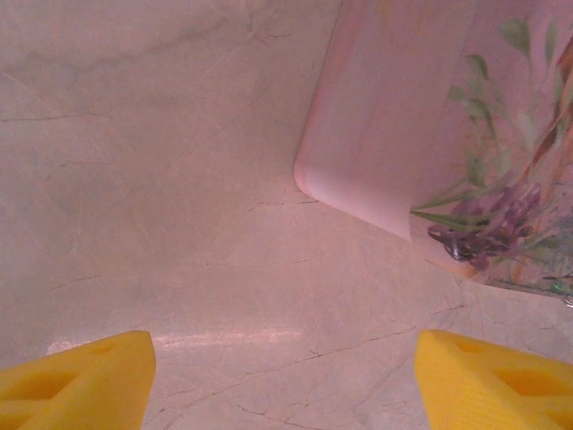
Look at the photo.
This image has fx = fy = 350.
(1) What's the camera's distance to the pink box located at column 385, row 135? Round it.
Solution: ~4 inches
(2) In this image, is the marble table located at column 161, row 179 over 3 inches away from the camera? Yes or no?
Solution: Yes
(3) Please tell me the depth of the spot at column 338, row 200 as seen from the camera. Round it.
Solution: ~5 inches
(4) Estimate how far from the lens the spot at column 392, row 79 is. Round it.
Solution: ~4 inches
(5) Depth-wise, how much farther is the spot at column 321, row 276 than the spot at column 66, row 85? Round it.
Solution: ~2 inches
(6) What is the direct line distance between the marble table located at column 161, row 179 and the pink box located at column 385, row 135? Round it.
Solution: ~3 inches
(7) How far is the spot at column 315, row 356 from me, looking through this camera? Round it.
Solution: ~7 inches
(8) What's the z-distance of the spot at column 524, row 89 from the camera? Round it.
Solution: ~3 inches
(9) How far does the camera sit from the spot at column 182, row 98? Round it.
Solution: ~5 inches
